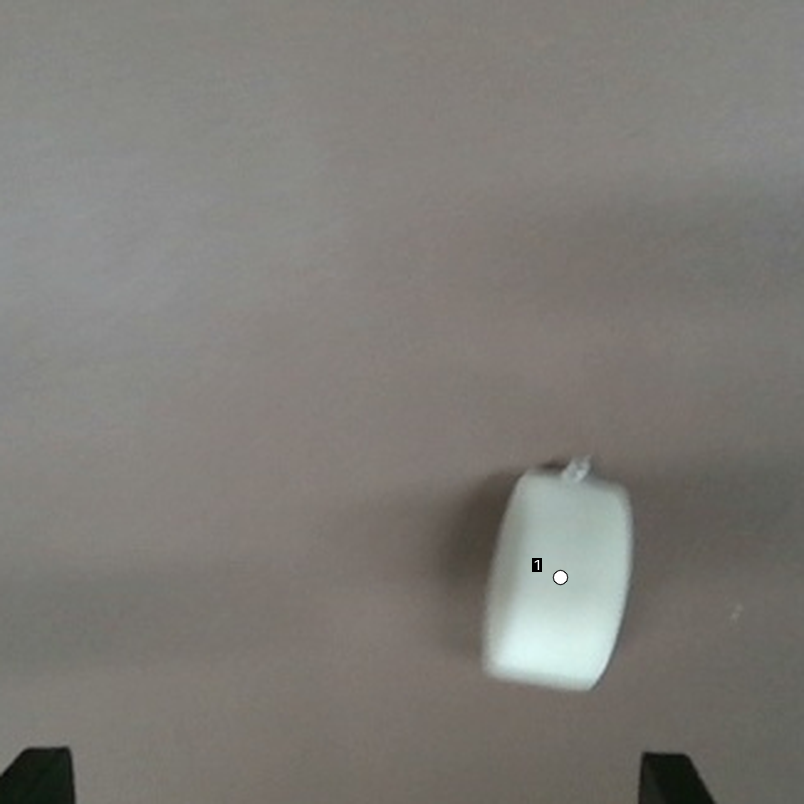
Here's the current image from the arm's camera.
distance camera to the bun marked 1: 279 mm
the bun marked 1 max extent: 68 mm
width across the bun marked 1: 41 mm
